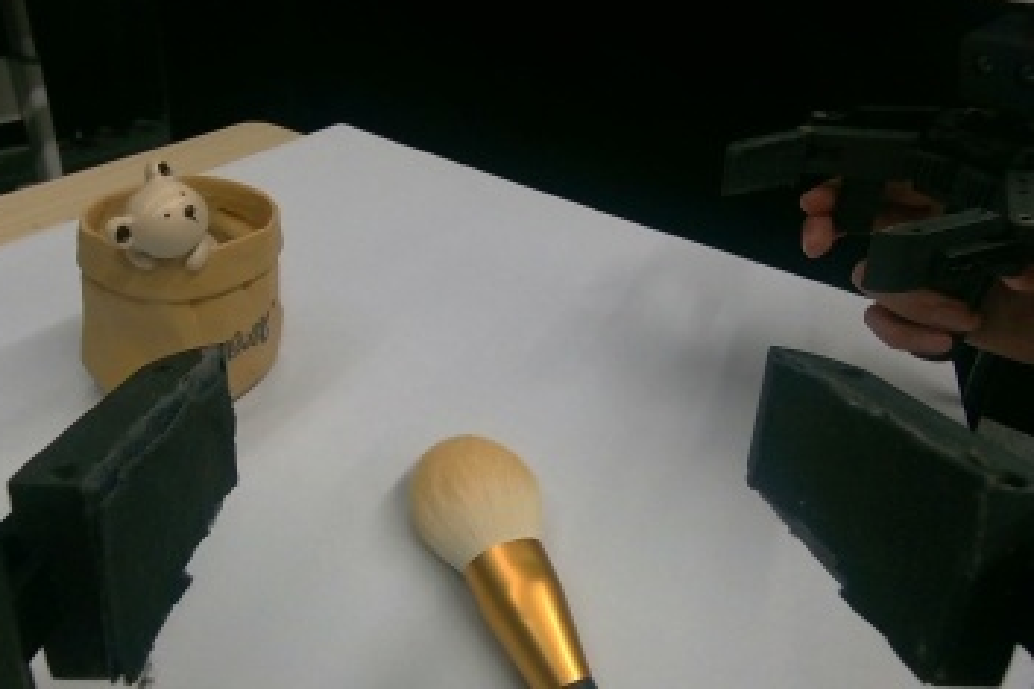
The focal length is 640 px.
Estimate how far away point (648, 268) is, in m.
0.437
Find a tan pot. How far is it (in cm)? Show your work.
Pixel: (162, 312)
Opposite edges: (84, 291), (277, 285)
Span in the image = √((277 − 84)² + (291 − 285)²) = 193 px
Real span ≈ 7.2 cm
Distance = focal length × real span / span in the image = 640 × 7.2 / 193 = 23.9 cm
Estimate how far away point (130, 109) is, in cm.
220.6
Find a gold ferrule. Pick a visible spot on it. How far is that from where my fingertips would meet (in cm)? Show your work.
Where the fingertips would meet: pixel (490, 379), depth ≈ 11.4 cm
Gold ferrule: pixel (511, 579), depth ≈ 20.3 cm
Forward = object depth − fingertip depth = 20.3 − 11.4 = 8.9 cm
Right of the fingertips ≈ 1.4 cm
Down from the fingertips ≈ 7.0 cm
Distance = √(forward² + right² + down²) = √(8.9² + 1.4² + 7.0²) = 11.4 cm
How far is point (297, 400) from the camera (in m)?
0.286
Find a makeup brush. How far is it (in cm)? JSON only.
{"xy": [473, 482], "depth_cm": 22.2}
